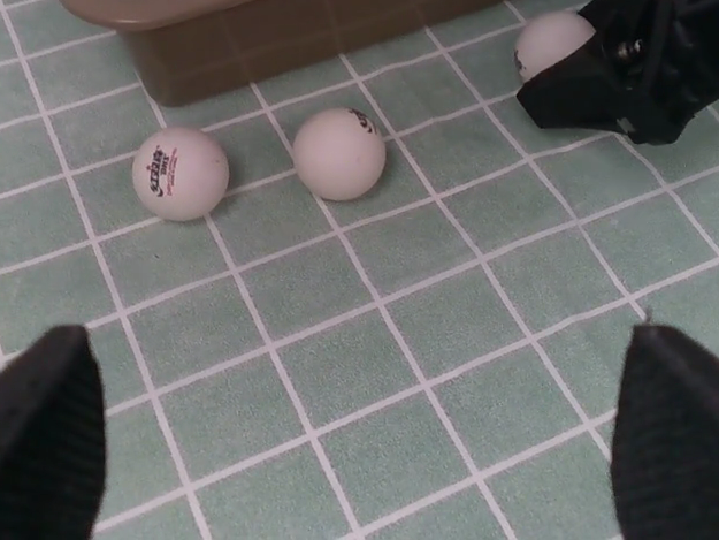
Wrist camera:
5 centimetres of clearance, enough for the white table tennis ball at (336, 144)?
yes
